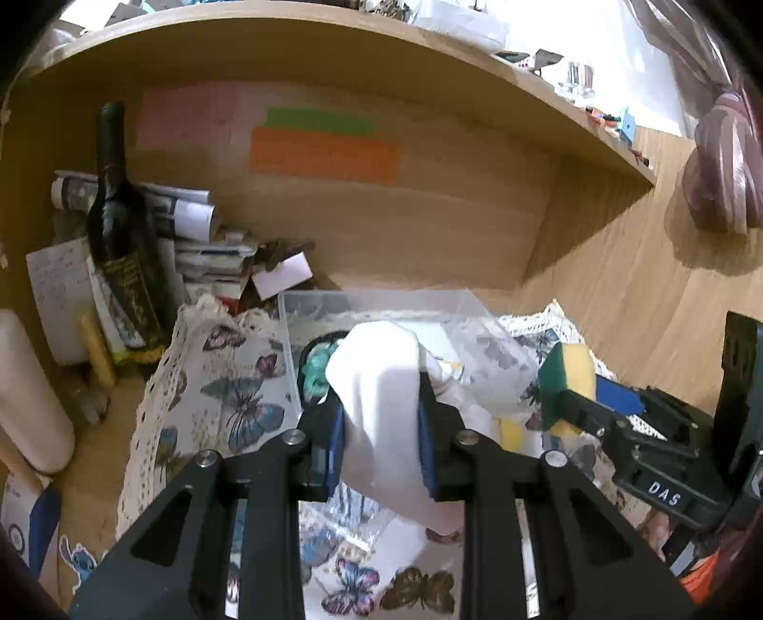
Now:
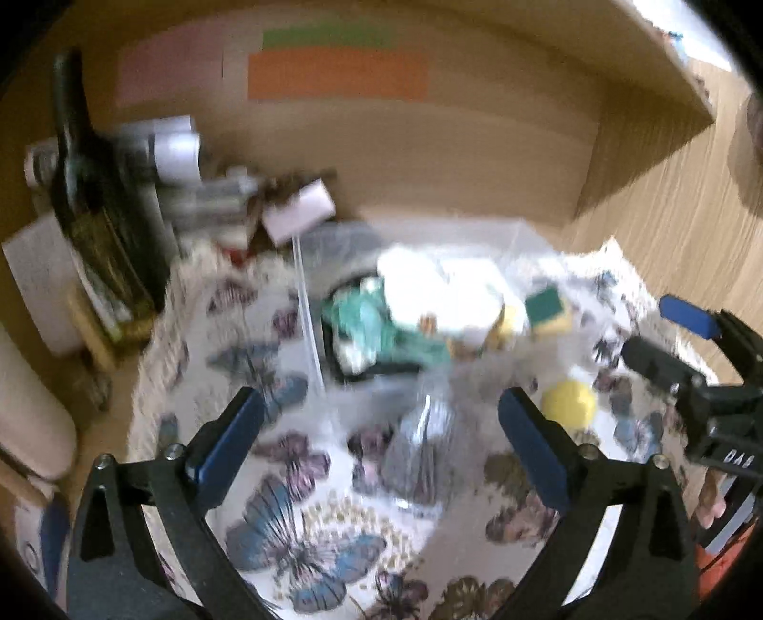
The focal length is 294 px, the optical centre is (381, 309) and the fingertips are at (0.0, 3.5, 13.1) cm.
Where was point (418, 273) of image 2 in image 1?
[378, 332]
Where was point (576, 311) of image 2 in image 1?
[515, 364]
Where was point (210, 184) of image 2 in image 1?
[215, 244]
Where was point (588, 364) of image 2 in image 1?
[522, 408]
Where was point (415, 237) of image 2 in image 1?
[377, 303]
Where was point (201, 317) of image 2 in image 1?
[198, 352]
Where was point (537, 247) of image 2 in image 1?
[481, 311]
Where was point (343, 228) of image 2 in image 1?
[317, 292]
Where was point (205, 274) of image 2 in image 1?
[205, 318]
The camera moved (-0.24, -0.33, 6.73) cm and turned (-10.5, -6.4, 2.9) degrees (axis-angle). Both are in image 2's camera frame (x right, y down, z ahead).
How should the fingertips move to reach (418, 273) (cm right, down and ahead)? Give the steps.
Same point in image 1: (378, 332)
Lens distortion: small
Without the rotation = (378, 332) rotated by (10.5, 6.4, -2.9) degrees = (411, 277)
Shift in x = 411 - 418 = -7 px, too small to triangulate
Depth ~ 18.8 cm
Right of the camera = (x - centre x) * depth / focal length = (418 - 381) * 18.8 / 294 = 2.4 cm
Down from the camera = (y - centre y) * depth / focal length = (273 - 309) * 18.8 / 294 = -2.3 cm
From the fingertips = (right, down, depth) - fingertips = (2.4, -2.3, 18.8) - (0.0, 3.5, 13.1) = (2.4, -5.8, 5.7) cm
Between the fingers? no
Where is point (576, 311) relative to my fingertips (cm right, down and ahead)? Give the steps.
Same point in image 1: (515, 364)
Lens distortion: too large to triangulate
Depth ~ 24.5 cm
Right of the camera ~ 19.4 cm
Down from the camera ~ 0.3 cm
From the fingertips = (right, down, depth) - fingertips = (19.4, 0.3, 24.5) - (0.0, 3.5, 13.1) = (19.4, -3.2, 11.4) cm
Between the fingers? no
